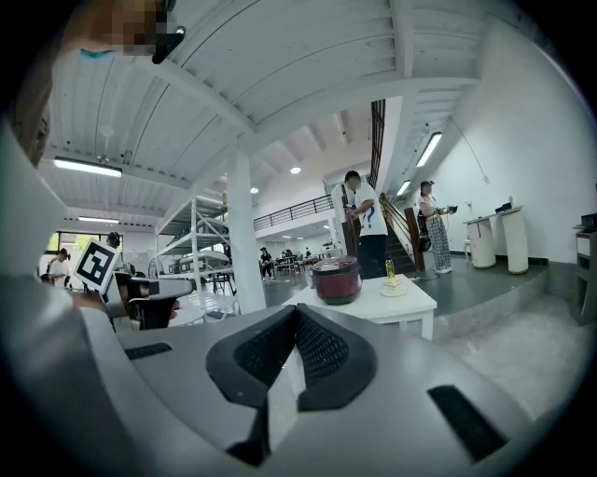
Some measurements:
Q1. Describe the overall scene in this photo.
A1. A wide fisheye view shows a large, bright indoor space with a white ceiling, a staircase and several people standing or sitting around. In front of the gripper's dark jaws is a white table holding a dark red rounded appliance and a small yellow item on a pale dish. A black-and-white square marker is visible on the left.

Q2. Please determine whether the spot at (303, 153) is closer to the camera than the cooker located at (336, 280). Write 1 for yes and 0 for no.
A2. 0

Q3. Tell me which of the spot at (330, 280) and the spot at (217, 225) sits nearer to the lens.
A3. The spot at (330, 280).

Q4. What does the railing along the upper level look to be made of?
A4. It looks to be made of dark metal.

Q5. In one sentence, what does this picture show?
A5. A gripper with dark jaws faces a white table with a dark red appliance on it, in a spacious white-walled hall with people in the background.

